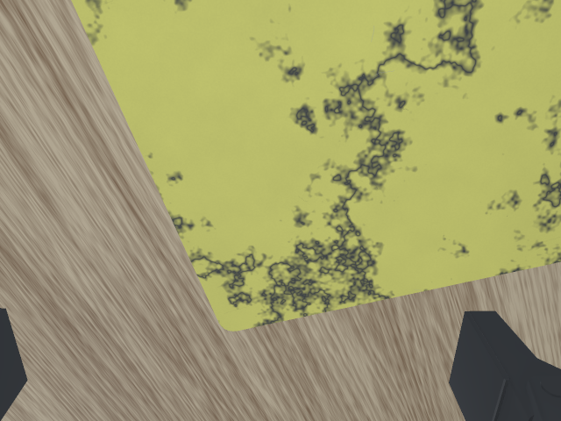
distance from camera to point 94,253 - 0.242m.
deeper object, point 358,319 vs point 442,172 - Point 358,319.
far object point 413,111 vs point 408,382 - Point 408,382.
